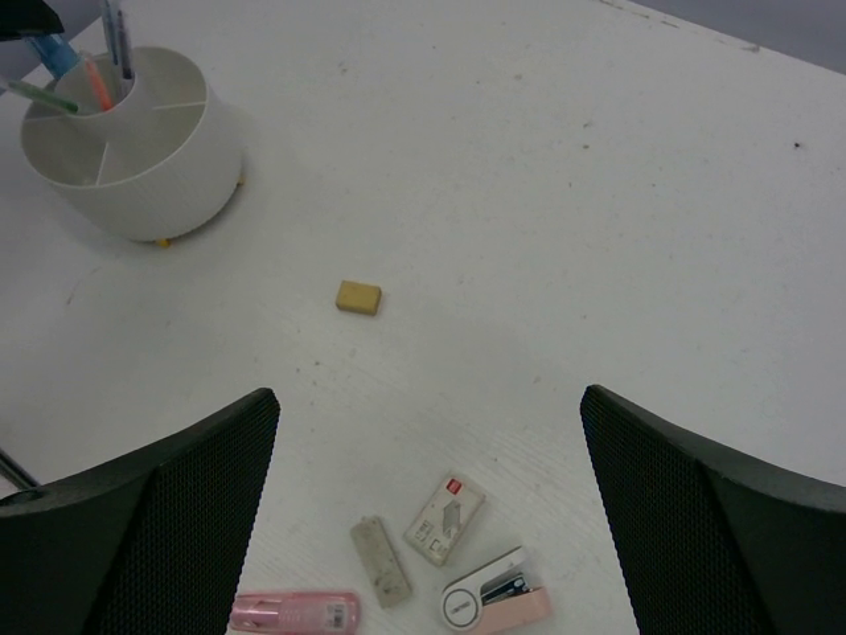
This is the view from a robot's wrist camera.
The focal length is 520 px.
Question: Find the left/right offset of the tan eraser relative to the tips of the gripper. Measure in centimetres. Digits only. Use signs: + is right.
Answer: -5.9

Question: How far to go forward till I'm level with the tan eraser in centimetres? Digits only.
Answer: 20.2

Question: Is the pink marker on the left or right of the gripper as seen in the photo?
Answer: left

